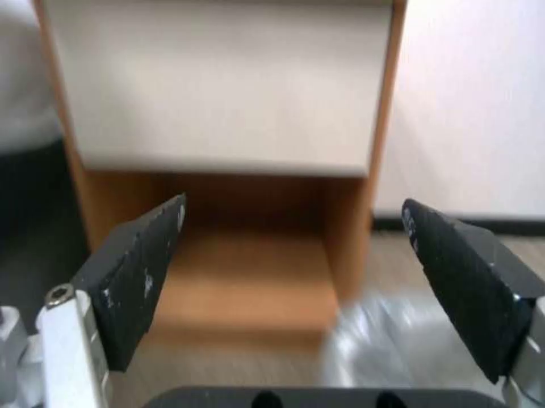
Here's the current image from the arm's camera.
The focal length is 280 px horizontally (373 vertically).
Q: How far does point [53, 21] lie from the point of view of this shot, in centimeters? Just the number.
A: 27.9
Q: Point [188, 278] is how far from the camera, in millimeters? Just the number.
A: 497
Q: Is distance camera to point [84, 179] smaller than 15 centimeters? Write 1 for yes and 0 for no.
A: 0
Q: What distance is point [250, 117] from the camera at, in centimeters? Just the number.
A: 31.9
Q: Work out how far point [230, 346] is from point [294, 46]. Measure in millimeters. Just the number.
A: 371
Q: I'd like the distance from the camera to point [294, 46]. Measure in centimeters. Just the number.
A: 29.1
